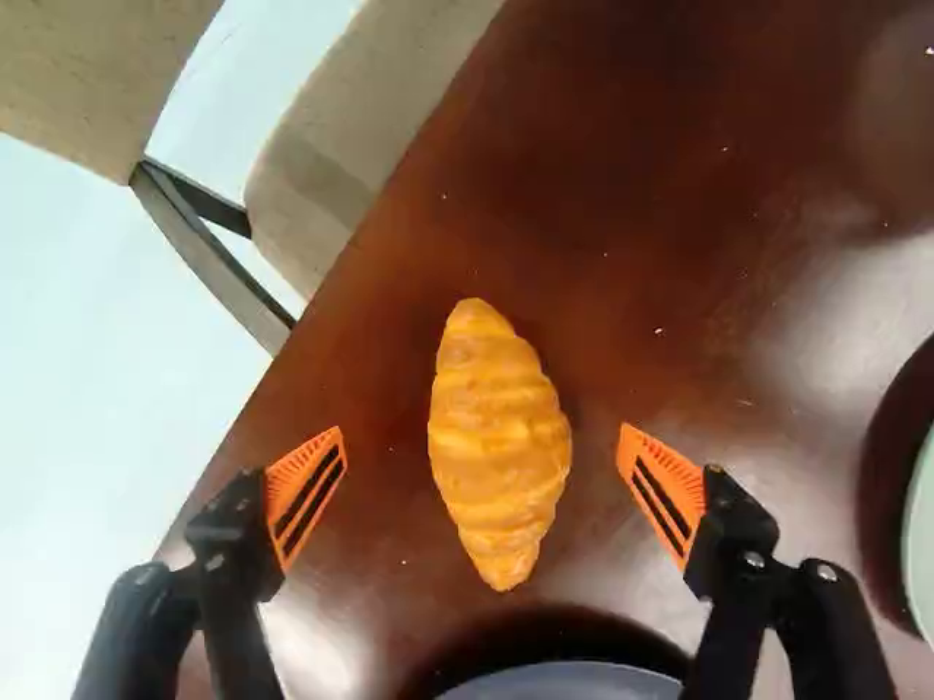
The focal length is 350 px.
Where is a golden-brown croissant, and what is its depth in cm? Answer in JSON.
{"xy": [498, 423], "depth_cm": 14.7}
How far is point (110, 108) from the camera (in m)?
0.291
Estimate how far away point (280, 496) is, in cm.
12.7
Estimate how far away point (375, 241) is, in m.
0.180
